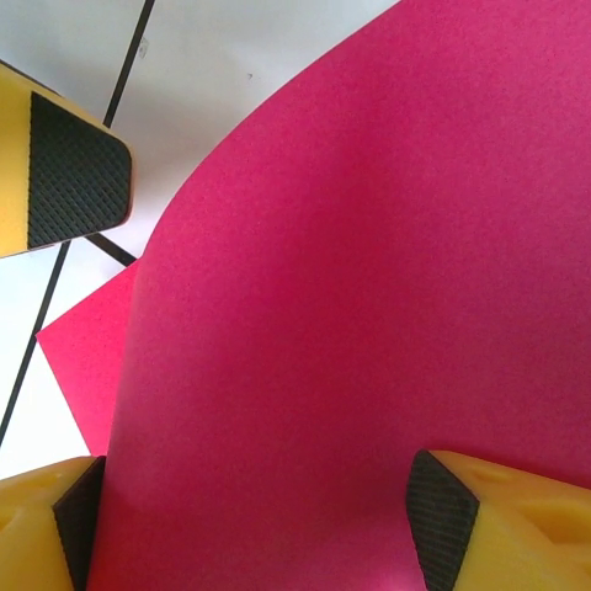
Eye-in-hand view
Could you work out how far sideways the hand must move to line up with the pink paper at column 399, row 270? I need it in inches.
Answer: right: 1.0
In the end effector frame, what up/down move lines me up with the pink paper at column 399, row 270? I need it in inches.
Answer: up: 1.4
Along the gripper's forward direction, how far do the fingertips have left to the pink paper at column 399, row 270? I need it in inches.
Answer: 0.6
